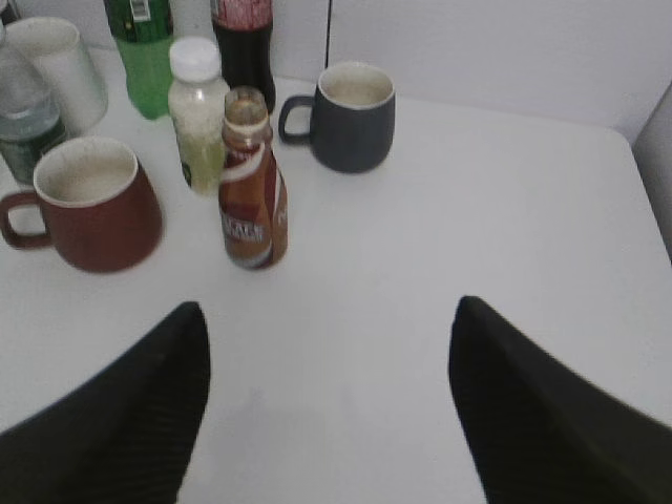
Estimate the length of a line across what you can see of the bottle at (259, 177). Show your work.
Actual size ≈ 4.5 cm
Opposite edges: (222, 177), (281, 177)
Apparent size = 281 - 222 = 59 px
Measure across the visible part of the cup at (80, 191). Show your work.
Actual size ≈ 10.6 cm
Opposite edges: (80, 138), (80, 268)
Apparent size = 268 - 138 = 130 px
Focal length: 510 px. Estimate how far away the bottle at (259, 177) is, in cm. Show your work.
Depth = focal length × actual size / apparent size = 510 × 4.5 / 59 = 38.9 cm
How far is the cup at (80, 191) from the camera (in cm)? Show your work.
Depth = focal length × actual size / apparent size = 510 × 10.6 / 130 = 41.6 cm
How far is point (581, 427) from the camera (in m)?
0.070
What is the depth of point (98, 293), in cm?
42.4
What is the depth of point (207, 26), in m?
0.604
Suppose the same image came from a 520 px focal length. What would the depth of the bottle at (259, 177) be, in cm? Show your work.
Depth = focal length × actual size / apparent size = 520 × 4.5 / 59 = 39.7 cm
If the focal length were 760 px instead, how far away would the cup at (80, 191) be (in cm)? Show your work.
Depth = focal length × actual size / apparent size = 760 × 10.6 / 130 = 62.0 cm
